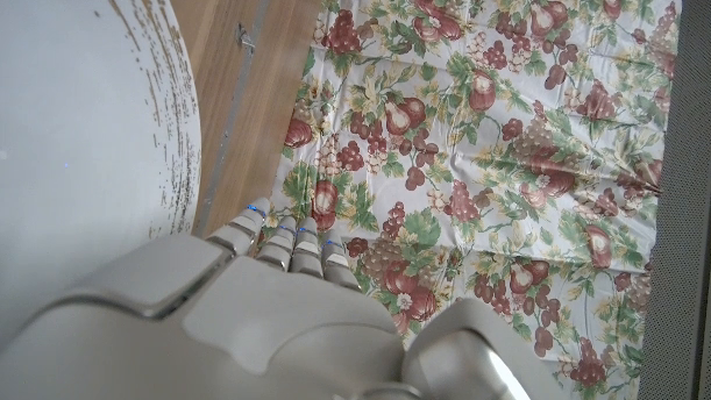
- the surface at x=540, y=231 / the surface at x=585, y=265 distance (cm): 11.6
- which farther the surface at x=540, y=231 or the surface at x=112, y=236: surface at x=540, y=231
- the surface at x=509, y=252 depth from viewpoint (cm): 53.7
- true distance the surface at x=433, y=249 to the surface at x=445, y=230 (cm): 4.4
